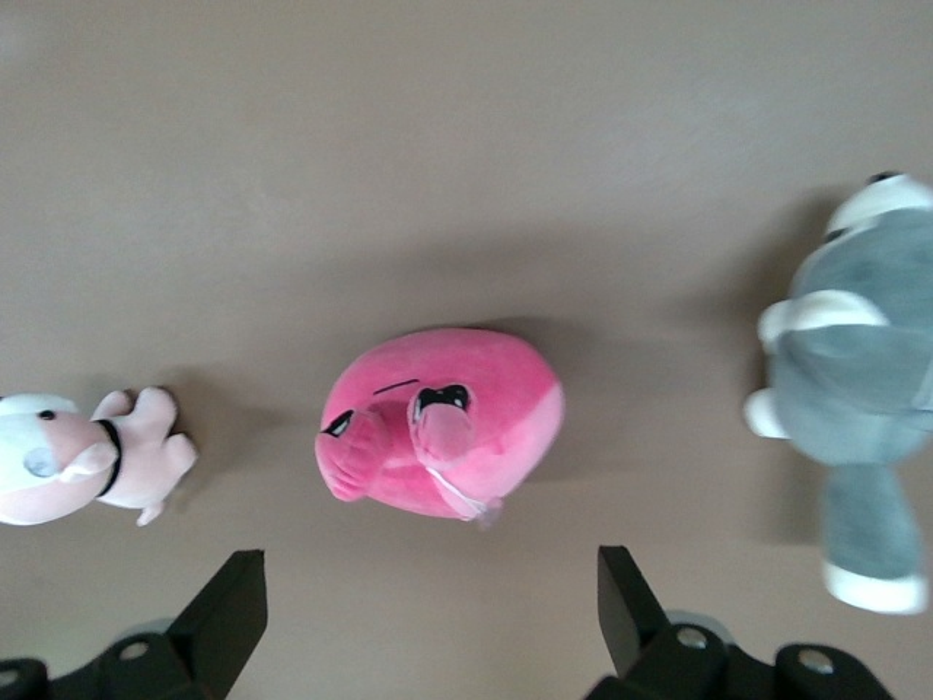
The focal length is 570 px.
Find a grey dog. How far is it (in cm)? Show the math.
Pixel: (860, 410)
Edge pixels: (838, 207), (838, 600)
Apparent size = 600 - 207 = 393 px
True size ≈ 25.8 cm
Distance = focal length * true size / apparent size = 570 * 25.8 / 393 = 37.4 cm
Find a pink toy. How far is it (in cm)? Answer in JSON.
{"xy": [438, 422], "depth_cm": 32.1}
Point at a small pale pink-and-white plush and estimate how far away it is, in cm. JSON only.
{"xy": [80, 458], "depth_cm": 45.1}
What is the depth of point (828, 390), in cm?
34.8
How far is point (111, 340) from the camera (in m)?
0.588
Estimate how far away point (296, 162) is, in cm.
49.0
